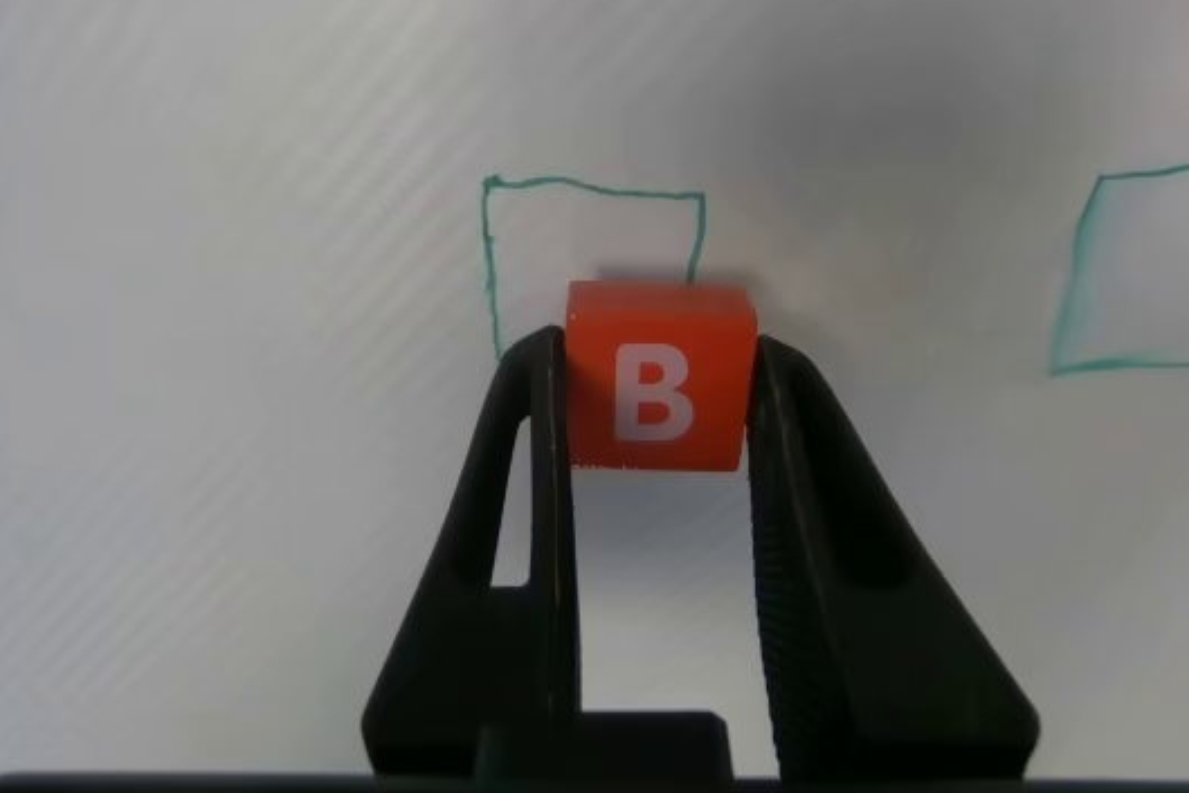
the block at 659,335 est. width: 0.03m
